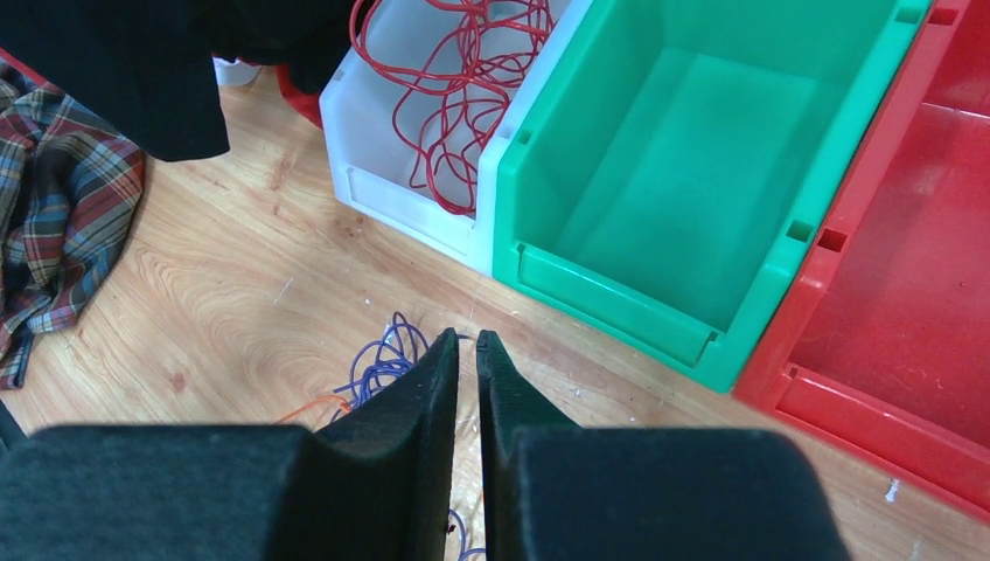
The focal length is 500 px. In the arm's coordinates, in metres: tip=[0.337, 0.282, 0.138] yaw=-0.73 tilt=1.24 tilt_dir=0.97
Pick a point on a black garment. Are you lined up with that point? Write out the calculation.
Black garment: pixel (121, 52)
Going straight down, the gripper lands at: (561, 392)
Error right in the picture ≈ -0.148 m
Error up in the picture ≈ 0.129 m
Picture right, in the arm's axes = (cos(yaw), sin(yaw)) = (cos(-0.73), sin(-0.73)) = (0.745, -0.667)
Picture up, in the arm's axes = (-sin(yaw), cos(yaw)) = (0.667, 0.745)
Move = error right × picture right + error up × picture up = -0.148 × (0.745, -0.667) + 0.129 × (0.667, 0.745) = (-0.024, 0.195) m
Target = tip + move = (0.337, 0.282) + (-0.024, 0.195) = (0.313, 0.477) m
Distance to move = √((-0.024)² + 0.195²) = 0.196 m
Lined up (within 0.02 m)? 0.196 ≥ 0.02, so no
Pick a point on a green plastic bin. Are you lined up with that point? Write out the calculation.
Green plastic bin: pixel (678, 154)
Going straight down, the gripper lands at: (561, 392)
Error right in the picture ≈ 0.071 m
Error up in the picture ≈ 0.123 m
Picture right, in the arm's axes = (cos(yaw), sin(yaw)) = (cos(-0.73), sin(-0.73)) = (0.745, -0.667)
Picture up, in the arm's axes = (-sin(yaw), cos(yaw)) = (0.667, 0.745)
Move = error right × picture right + error up × picture up = 0.071 × (0.745, -0.667) + 0.123 × (0.667, 0.745) = (0.135, 0.044) m
Target = tip + move = (0.337, 0.282) + (0.135, 0.044) = (0.472, 0.326) m
Distance to move = √(0.135² + 0.044²) = 0.142 m
Lined up (within 0.02 m)? 0.142 ≥ 0.02, so no
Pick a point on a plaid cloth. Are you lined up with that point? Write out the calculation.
Plaid cloth: pixel (70, 163)
Going straight down, the gripper lands at: (561, 392)
Error right in the picture ≈ -0.389 m
Error up in the picture ≈ 0.194 m
Picture right, in the arm's axes = (cos(yaw), sin(yaw)) = (cos(-0.73), sin(-0.73)) = (0.745, -0.667)
Picture up, in the arm's axes = (-sin(yaw), cos(yaw)) = (0.667, 0.745)
Move = error right × picture right + error up × picture up = -0.389 × (0.745, -0.667) + 0.194 × (0.667, 0.745) = (-0.160, 0.404) m
Target = tip + move = (0.337, 0.282) + (-0.160, 0.404) = (0.177, 0.686) m
Distance to move = √((-0.160)² + 0.404²) = 0.435 m
Lined up (within 0.02 m)? 0.435 ≥ 0.02, so no
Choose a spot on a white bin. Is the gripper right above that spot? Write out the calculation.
White bin: pixel (373, 160)
Going straight down, the gripper lands at: (561, 392)
Error right in the picture ≈ -0.102 m
Error up in the picture ≈ 0.140 m
Picture right, in the arm's axes = (cos(yaw), sin(yaw)) = (cos(-0.73), sin(-0.73)) = (0.745, -0.667)
Picture up, in the arm's axes = (-sin(yaw), cos(yaw)) = (0.667, 0.745)
Move = error right × picture right + error up × picture up = -0.102 × (0.745, -0.667) + 0.140 × (0.667, 0.745) = (0.017, 0.172) m
Target = tip + move = (0.337, 0.282) + (0.017, 0.172) = (0.354, 0.454) m
Distance to move = √(0.017² + 0.172²) = 0.173 m
Lined up (within 0.02 m)? 0.173 ≥ 0.02, so no
